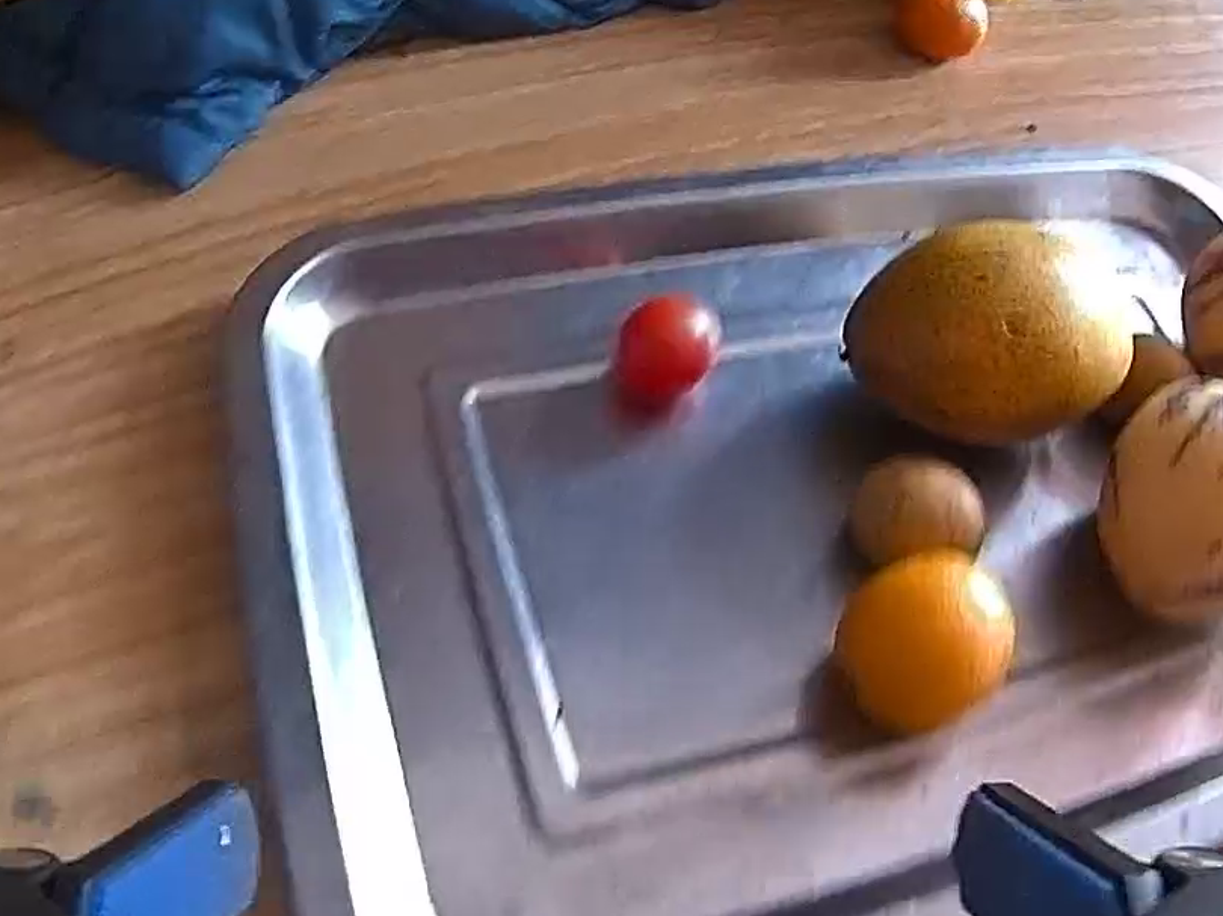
Moving leftward in the image from the cherry tomato seen at (668, 344), is the gripper heading away from or toward the small orange seen at (944, 17)? away from
If the cherry tomato seen at (668, 344) is dragged toward the small orange seen at (944, 17), which side of the cherry tomato seen at (668, 344) leads, right or left? right
Sorting by position in the frame with the highest in the image listed first, which of the small orange seen at (944, 17) or the cherry tomato seen at (668, 344) comes first? the small orange
